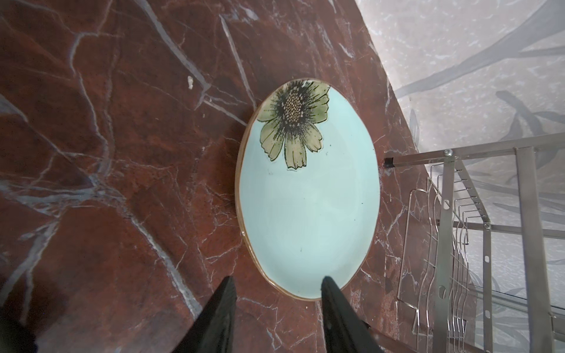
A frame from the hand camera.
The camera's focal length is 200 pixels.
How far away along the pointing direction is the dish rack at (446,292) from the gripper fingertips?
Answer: 78mm
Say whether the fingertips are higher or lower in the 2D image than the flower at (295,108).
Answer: lower
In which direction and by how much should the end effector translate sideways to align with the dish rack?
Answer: 184mm to the right
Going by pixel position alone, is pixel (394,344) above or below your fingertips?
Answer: below
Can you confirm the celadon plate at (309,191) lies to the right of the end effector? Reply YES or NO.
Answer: YES
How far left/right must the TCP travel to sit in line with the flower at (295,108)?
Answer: 16mm to the right
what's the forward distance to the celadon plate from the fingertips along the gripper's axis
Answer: 114mm
